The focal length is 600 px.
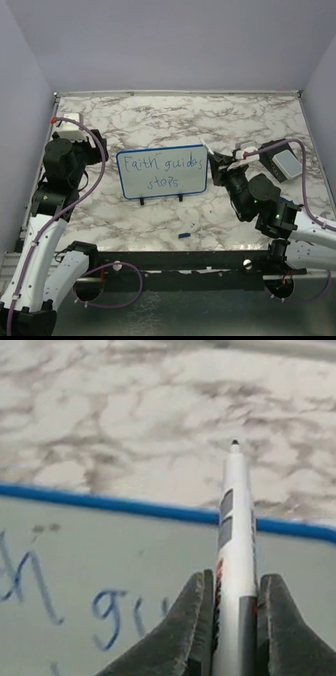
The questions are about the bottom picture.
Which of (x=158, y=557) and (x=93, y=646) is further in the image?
(x=93, y=646)

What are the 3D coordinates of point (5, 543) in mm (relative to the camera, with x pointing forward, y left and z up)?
(334, 85, -19)

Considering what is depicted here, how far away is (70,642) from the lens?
1.149 ft

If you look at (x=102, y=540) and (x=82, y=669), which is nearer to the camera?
(x=102, y=540)

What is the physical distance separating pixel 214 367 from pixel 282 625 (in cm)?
64.3

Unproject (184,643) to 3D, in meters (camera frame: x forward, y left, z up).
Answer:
(0.104, -0.003, -0.023)

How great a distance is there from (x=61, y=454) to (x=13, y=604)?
0.339m

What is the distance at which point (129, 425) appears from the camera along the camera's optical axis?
26.83 inches

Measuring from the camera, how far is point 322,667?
8.9 centimetres

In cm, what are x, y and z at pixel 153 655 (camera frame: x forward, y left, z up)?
(9.9, 0.2, -2.4)

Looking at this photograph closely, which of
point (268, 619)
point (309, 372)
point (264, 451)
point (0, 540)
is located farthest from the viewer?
point (309, 372)

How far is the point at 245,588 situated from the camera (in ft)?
0.444

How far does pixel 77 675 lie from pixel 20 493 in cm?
11.7

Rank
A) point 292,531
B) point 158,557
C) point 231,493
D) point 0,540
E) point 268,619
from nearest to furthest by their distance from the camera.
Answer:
point 268,619, point 231,493, point 292,531, point 158,557, point 0,540

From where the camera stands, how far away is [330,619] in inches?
10.65

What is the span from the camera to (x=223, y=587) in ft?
0.452

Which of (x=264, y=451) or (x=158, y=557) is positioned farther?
(x=264, y=451)

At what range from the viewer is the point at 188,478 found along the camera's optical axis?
0.603m

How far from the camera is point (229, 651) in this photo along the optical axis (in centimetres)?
11.4

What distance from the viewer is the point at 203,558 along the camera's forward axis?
0.933ft

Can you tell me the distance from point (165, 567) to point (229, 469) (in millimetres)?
121

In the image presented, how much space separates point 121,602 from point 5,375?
0.564 meters

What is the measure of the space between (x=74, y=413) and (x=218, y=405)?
0.558ft
